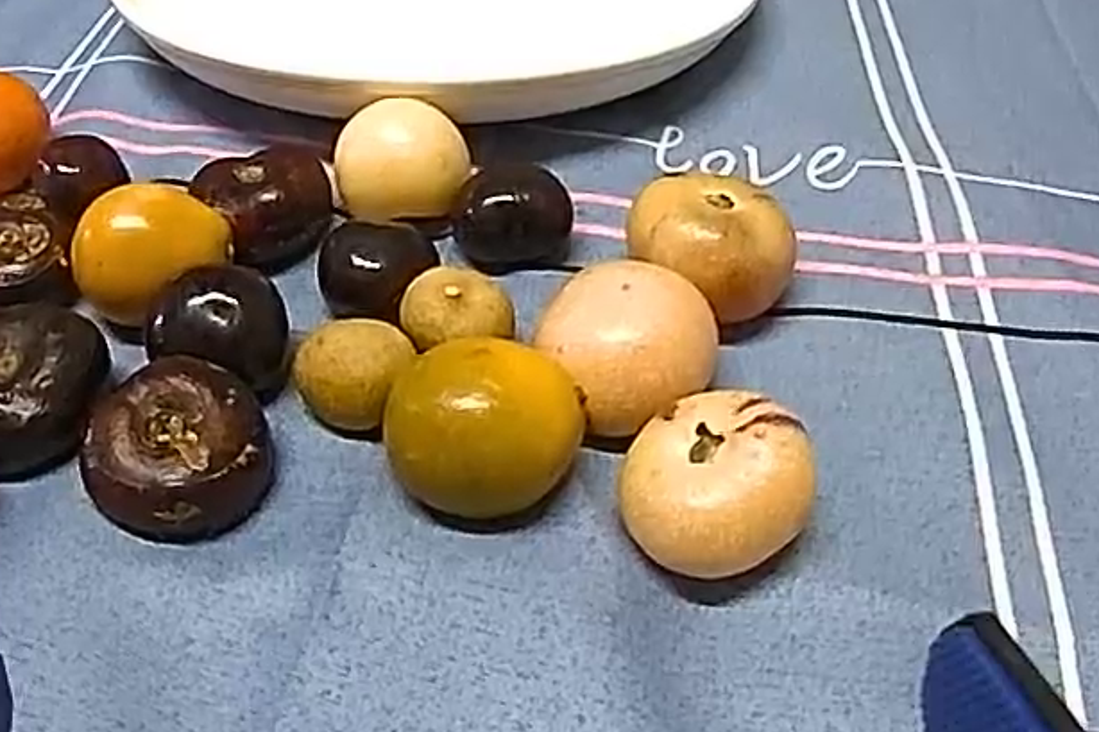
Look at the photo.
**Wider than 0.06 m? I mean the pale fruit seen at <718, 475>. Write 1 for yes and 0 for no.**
0

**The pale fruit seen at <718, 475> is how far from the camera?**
~0.211 m

